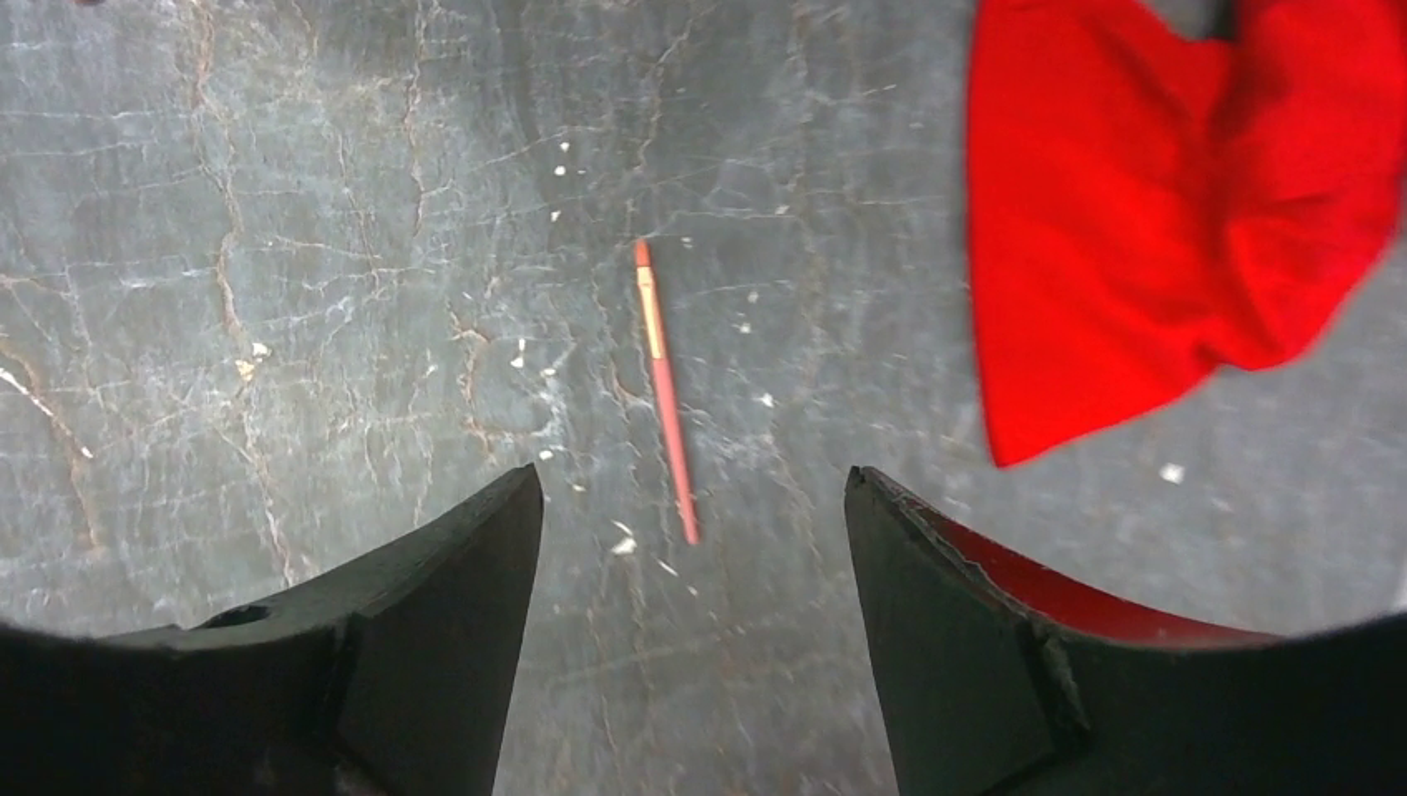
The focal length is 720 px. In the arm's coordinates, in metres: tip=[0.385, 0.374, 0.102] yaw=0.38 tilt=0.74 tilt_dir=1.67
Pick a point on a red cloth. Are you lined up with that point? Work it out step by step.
Red cloth: pixel (1185, 165)
Spot straight below the gripper: (625, 403)
Gap right in the image ≈ 0.201 m
Gap up in the image ≈ 0.081 m
Image right, in the arm's axes = (cos(yaw), sin(yaw)) = (cos(0.38), sin(0.38)) = (0.929, 0.371)
Image up, in the arm's axes = (-sin(yaw), cos(yaw)) = (-0.371, 0.929)
Move = gap right · image right + gap up · image up = 0.201 · (0.929, 0.371) + 0.081 · (-0.371, 0.929) = (0.157, 0.150) m
Goal = tip + move = (0.385, 0.374) + (0.157, 0.150) = (0.542, 0.524) m
Length of the move = √(0.157² + 0.150²) = 0.217 m
Lined up (within 0.02 m)? 0.217 ≥ 0.02, so no
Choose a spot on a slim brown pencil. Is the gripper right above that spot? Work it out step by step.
Slim brown pencil: pixel (666, 402)
Spot straight below the gripper: (625, 403)
Gap right in the image ≈ 0.013 m
Gap up in the image ≈ 0.000 m
Image right, in the arm's axes = (cos(yaw), sin(yaw)) = (cos(0.38), sin(0.38)) = (0.929, 0.371)
Image up, in the arm's axes = (-sin(yaw), cos(yaw)) = (-0.371, 0.929)
Move = gap right · image right + gap up · image up = 0.013 · (0.929, 0.371) + 0.000 · (-0.371, 0.929) = (0.012, 0.005) m
Goal = tip + move = (0.385, 0.374) + (0.012, 0.005) = (0.397, 0.379) m
Length of the move = √(0.012² + 0.005²) = 0.013 m
Lined up (within 0.02 m)? 0.013 < 0.02, so yes
